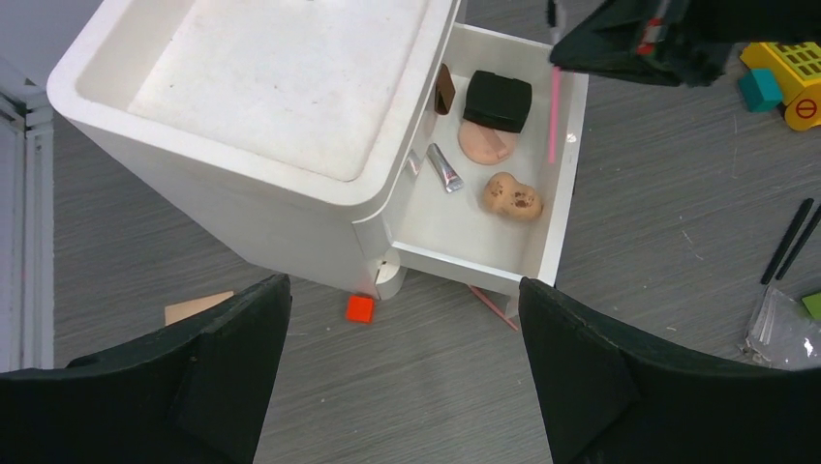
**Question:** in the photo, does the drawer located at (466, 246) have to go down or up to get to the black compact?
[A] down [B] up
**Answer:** B

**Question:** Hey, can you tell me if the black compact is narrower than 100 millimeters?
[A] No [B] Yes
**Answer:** B

